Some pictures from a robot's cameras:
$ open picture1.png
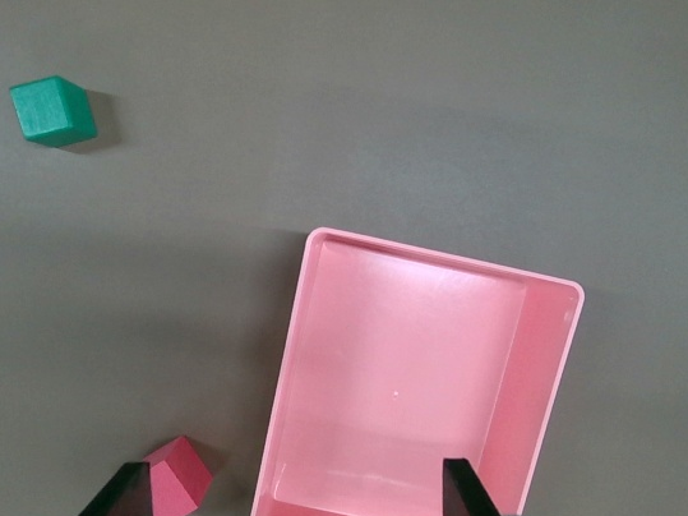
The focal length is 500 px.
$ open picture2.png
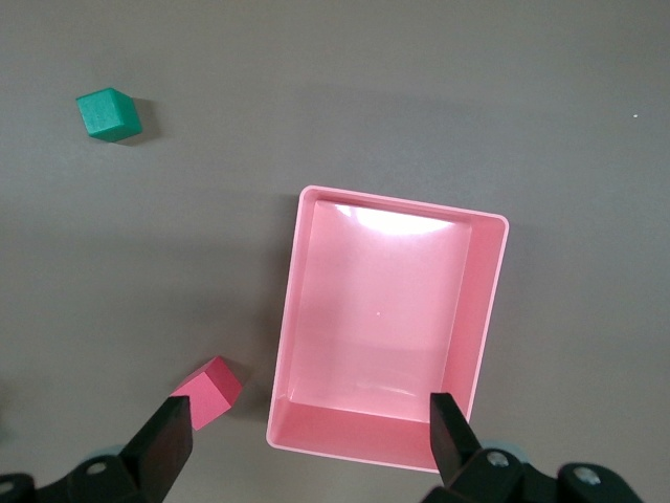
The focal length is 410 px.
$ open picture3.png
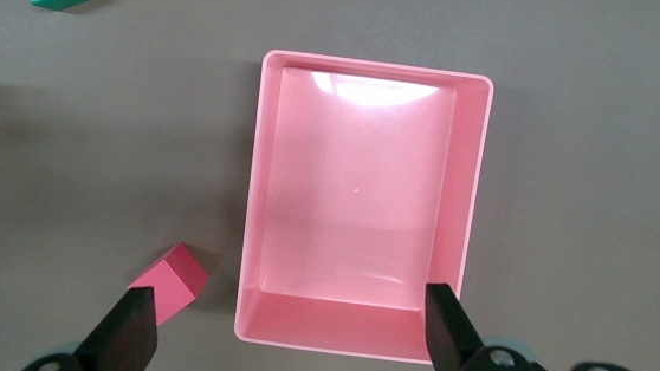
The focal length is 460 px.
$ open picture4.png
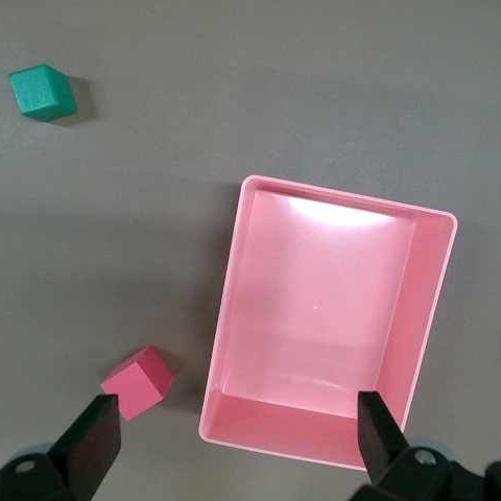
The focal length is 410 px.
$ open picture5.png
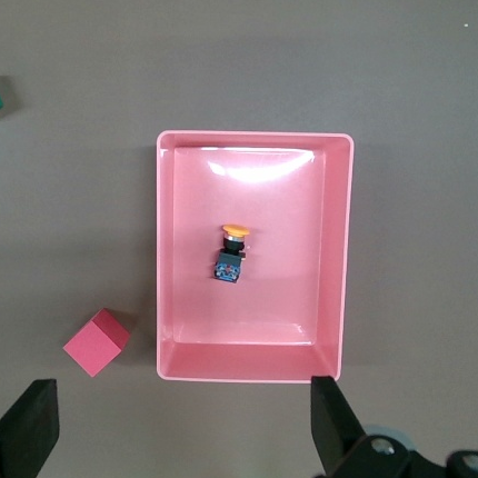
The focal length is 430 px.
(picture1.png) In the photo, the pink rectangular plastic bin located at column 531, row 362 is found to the right of the gripper.
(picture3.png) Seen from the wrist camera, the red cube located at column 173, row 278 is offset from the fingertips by 0.159 meters to the left.
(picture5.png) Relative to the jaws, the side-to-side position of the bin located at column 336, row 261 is 0.178 meters to the right.
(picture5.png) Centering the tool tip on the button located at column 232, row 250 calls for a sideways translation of 0.044 meters to the right.
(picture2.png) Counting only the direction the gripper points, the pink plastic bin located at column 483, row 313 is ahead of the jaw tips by 0.309 meters.
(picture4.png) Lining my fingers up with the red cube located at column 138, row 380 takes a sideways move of 0.147 meters to the left.
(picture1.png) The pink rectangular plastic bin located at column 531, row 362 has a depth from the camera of 0.473 meters.
